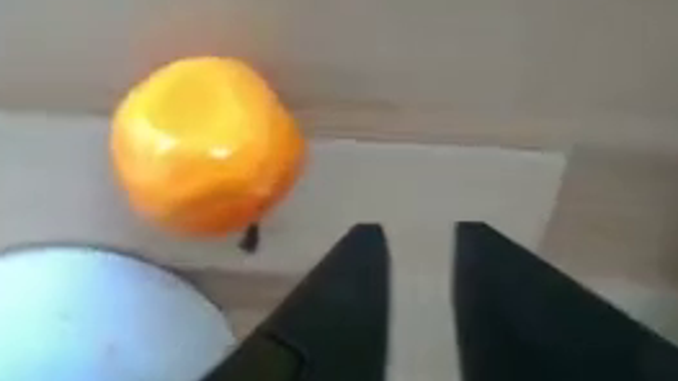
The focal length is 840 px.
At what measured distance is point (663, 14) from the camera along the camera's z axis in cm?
15.8

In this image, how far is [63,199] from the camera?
172 millimetres

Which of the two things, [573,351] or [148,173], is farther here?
[148,173]

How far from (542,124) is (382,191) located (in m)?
0.04

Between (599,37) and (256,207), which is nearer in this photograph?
(256,207)

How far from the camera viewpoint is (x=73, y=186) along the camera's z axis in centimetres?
17.0

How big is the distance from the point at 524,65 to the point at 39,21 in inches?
3.60

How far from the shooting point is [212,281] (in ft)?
0.60

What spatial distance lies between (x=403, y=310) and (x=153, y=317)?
6.1 centimetres

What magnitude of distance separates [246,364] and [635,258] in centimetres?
15.2

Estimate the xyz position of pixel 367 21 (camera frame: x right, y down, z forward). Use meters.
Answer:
(0.005, -0.032, 0.153)

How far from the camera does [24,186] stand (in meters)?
0.17

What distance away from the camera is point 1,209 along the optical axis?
17.2cm

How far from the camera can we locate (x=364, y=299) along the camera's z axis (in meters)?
0.08

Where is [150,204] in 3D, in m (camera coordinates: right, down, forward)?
(-0.031, 0.002, 0.138)

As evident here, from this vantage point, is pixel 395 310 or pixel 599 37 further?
pixel 395 310

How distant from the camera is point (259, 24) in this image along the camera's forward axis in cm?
15.1

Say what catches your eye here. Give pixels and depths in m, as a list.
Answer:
- white cup (50, 346): 0.155 m
- orange fruit (207, 142): 0.133 m
